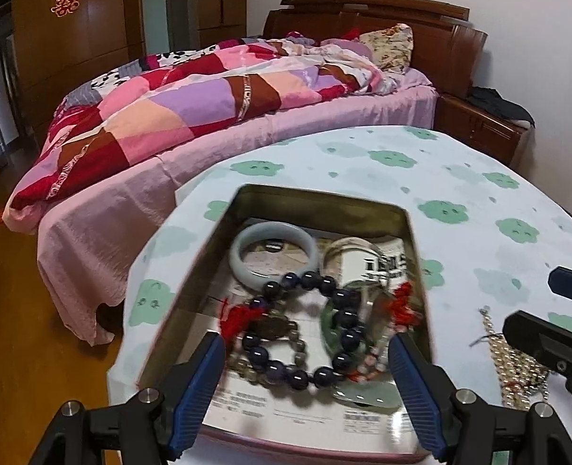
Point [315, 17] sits 194 centimeters from the camera.
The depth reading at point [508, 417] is 5 centimeters.
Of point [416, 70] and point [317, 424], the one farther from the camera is point [416, 70].
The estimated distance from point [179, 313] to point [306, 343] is 8 centimeters.
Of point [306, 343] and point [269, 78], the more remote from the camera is point [269, 78].
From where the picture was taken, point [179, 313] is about 16 centimeters away.
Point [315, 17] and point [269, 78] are 157 centimeters apart.
